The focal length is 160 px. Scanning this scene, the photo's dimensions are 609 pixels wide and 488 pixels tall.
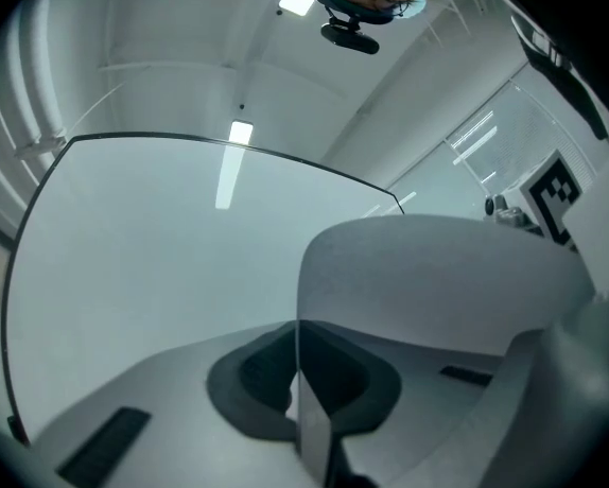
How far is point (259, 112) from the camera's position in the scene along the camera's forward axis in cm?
169.9

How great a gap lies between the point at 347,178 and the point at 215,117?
81.23 inches

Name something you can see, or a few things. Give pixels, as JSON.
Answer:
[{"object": "sheet", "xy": [444, 282]}]

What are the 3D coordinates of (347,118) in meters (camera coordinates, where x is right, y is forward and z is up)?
(0.678, 2.064, 1.930)

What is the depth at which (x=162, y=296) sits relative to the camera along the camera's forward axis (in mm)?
166

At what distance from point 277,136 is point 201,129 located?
3.505 feet

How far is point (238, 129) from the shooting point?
134.4 cm

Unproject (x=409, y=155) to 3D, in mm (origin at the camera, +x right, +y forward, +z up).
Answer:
(1354, 1723, 1138)

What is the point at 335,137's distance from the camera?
2.349m

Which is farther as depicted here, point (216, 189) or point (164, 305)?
point (216, 189)

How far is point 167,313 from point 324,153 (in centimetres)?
302.2

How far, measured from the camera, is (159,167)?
0.767ft

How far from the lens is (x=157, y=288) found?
0.546 ft

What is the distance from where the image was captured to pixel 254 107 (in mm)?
1612

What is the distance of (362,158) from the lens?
2.297 metres

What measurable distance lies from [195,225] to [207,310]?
0.453 feet

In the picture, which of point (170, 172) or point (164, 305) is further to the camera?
point (170, 172)

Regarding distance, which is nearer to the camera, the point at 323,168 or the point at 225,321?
the point at 225,321
